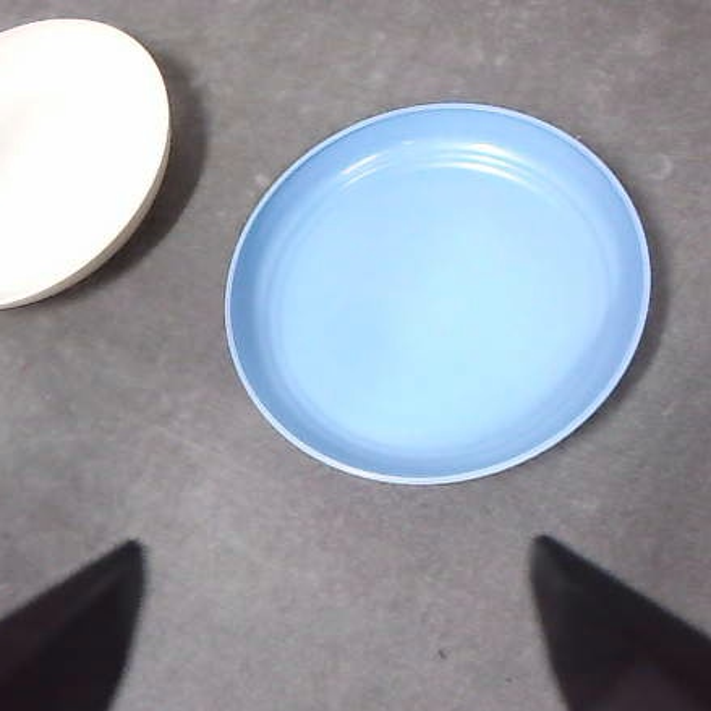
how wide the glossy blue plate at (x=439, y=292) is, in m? 0.199 m.
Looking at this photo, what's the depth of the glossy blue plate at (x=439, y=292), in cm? 37.0 cm.
